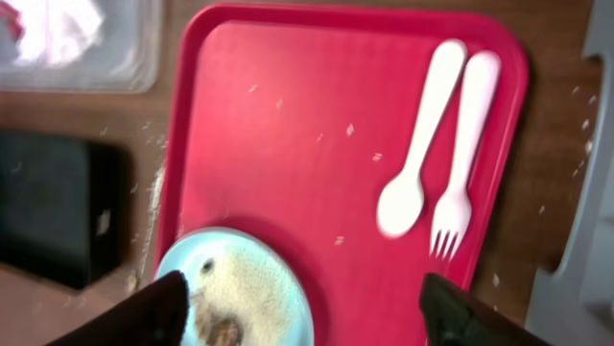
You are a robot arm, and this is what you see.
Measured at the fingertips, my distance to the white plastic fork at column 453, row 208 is 18.8cm.
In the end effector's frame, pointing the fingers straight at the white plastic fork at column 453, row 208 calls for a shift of 11.6cm to the right and 5.5cm down.
